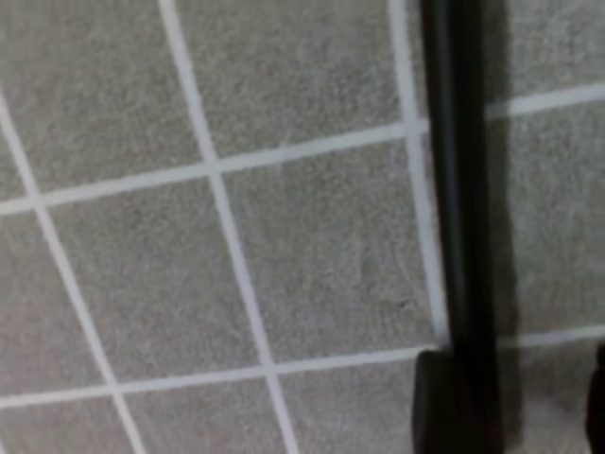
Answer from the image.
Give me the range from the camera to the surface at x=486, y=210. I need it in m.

0.105

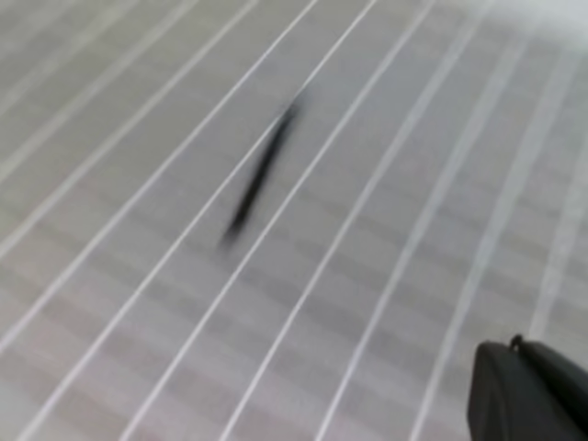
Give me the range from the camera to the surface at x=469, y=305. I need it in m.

0.387

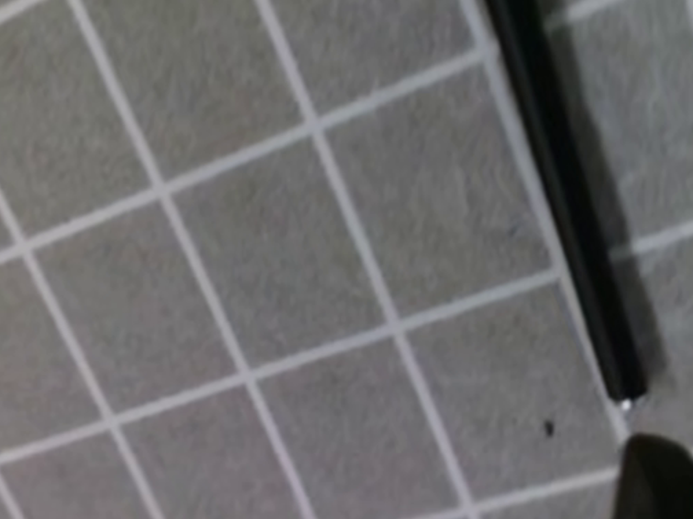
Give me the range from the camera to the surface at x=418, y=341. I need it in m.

0.190

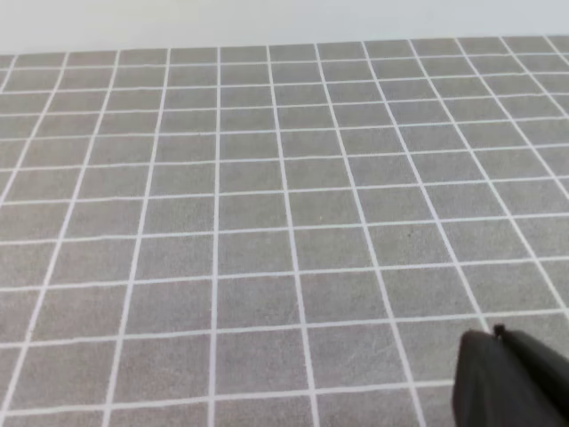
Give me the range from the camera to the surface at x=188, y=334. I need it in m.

0.243

